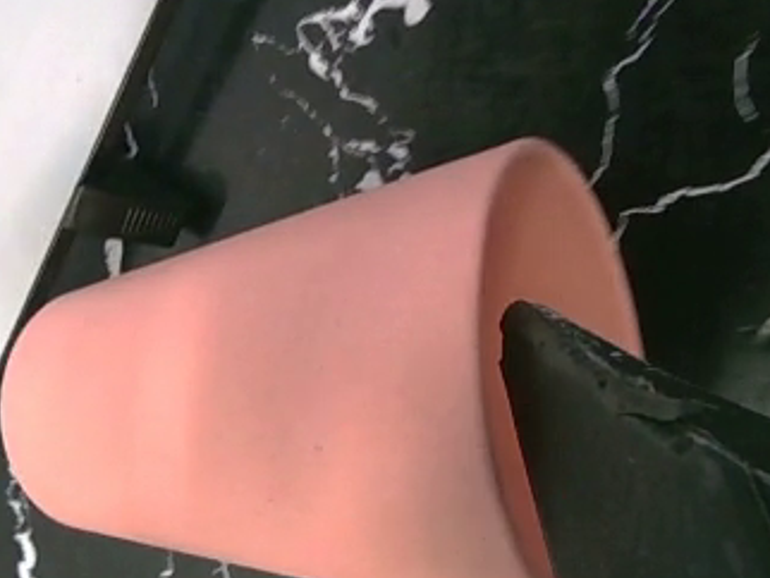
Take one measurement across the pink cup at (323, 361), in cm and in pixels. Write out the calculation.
Actual size: about 7.2 cm
Edge pixels: (277, 571), (360, 193)
Size in pixels = sqrt((360 - 277)^2 + (571 - 193)^2) = 387 px
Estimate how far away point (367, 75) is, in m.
0.232
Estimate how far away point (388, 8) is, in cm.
22.8
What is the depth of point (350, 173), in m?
0.236
